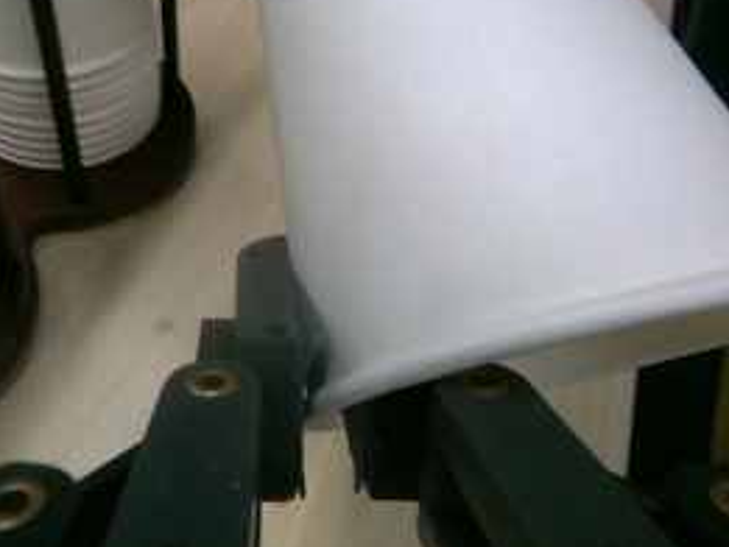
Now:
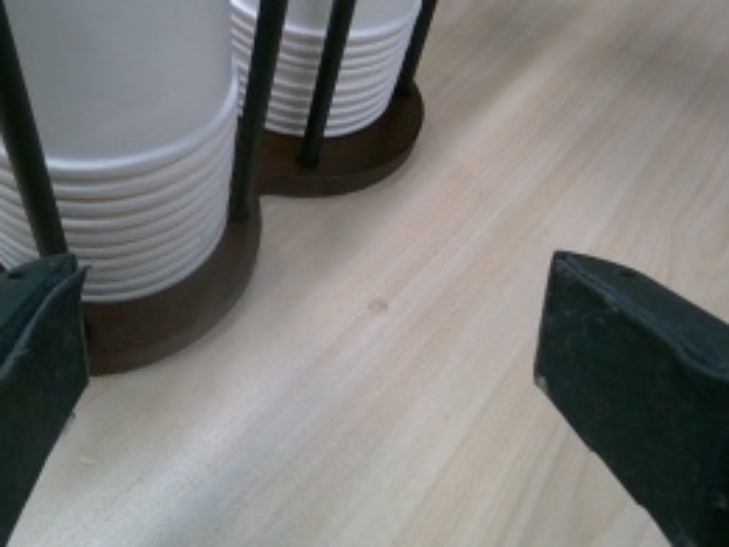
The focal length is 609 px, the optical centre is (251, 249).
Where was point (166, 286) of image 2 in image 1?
out of view
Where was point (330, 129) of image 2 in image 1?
[92, 158]
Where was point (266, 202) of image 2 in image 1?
[44, 243]
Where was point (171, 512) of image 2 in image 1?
out of view
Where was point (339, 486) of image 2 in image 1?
hidden
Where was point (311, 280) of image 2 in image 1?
[96, 314]
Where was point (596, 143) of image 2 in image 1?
hidden
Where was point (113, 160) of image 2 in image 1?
out of view
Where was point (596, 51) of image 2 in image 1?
hidden
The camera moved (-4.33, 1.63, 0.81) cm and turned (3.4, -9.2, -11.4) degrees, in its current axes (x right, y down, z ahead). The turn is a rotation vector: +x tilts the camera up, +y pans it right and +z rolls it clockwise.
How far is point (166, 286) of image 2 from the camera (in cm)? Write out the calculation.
Match in image 1: out of view, so can't triangulate
Estimated depth ~ 17.6 cm
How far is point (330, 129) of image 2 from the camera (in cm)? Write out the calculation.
Match in image 1: (92, 158)
Lens distortion: small
Corrected for the turn = (92, 158) rotated by (-3.4, 9.2, 11.4) degrees = (210, 177)
Shift in x = 210 - 330 = -120 px
Pixels from centre = 210 - 251 = -41 px
Depth = (focal length * move right - pixels from centre * move ahead) / shift = (609 * (-4.33) - (-41) * 0.81) / (-120) = (-2636.97 - (-33.21)) / (-120) = -2603.76 / (-120) = 21.7 cm
